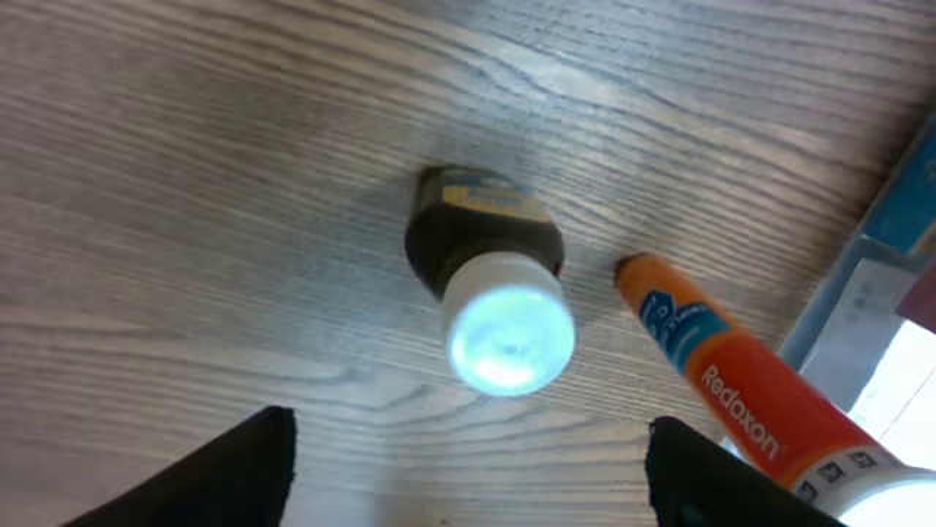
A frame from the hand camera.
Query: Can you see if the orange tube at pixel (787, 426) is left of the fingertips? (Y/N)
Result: N.
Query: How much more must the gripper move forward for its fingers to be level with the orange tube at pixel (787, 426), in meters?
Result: 0.020
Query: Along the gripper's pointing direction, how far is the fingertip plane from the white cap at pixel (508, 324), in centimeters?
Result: 1.6
